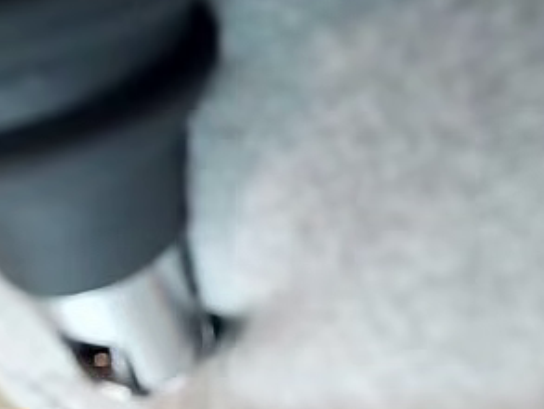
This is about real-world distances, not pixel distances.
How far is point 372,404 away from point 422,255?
0.022 metres

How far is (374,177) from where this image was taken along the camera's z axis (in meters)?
0.073

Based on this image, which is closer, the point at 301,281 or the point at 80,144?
the point at 80,144

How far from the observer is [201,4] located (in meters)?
0.067

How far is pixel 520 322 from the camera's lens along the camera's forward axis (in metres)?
0.069

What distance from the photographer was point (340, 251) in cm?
7.5

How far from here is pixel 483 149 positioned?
68 mm

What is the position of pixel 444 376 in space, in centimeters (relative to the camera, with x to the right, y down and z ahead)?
(2.2, 2.2, 7.2)

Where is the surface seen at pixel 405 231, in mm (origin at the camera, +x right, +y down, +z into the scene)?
(17, 3, 72)

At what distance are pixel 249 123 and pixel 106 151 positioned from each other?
0.075 ft

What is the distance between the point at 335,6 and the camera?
7.0cm

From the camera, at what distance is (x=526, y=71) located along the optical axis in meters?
0.067

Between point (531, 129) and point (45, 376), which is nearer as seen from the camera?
point (531, 129)

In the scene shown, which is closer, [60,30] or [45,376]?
[60,30]

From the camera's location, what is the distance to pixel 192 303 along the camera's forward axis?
0.276 feet

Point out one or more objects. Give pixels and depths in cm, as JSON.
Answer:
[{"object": "soft cloth", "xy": [533, 218], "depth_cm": 6.8}]

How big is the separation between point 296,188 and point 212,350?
0.103 feet
